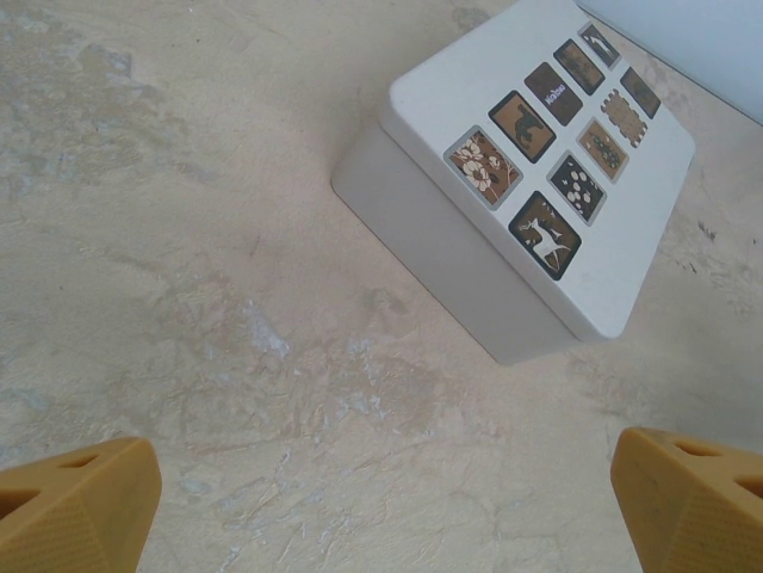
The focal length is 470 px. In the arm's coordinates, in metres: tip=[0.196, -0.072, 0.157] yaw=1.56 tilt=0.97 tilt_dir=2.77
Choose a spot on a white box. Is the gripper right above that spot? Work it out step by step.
White box: pixel (537, 179)
Where the gripper would land: (233, 475)
Gap right in the image ≈ 0.127 m
Gap up in the image ≈ 0.152 m
Image right, in the arm's axes = (cos(yaw), sin(yaw)) = (cos(1.56), sin(1.56)) = (0.011, 1.000)
Image up, in the arm's axes = (-sin(yaw), cos(yaw)) = (-1.000, 0.011)
Move = gap right * image right + gap up * image up = 0.127 * (0.011, 1.000) + 0.152 * (-1.000, 0.011) = (-0.151, 0.129) m
New position = tip + move = (0.196, -0.072) + (-0.151, 0.129) = (0.045, 0.057) m
Length of the move = sqrt((-0.151)^2 + 0.129^2) = 0.199 m
Lined up (within 0.02 m)? 0.199 >= 0.02, so no
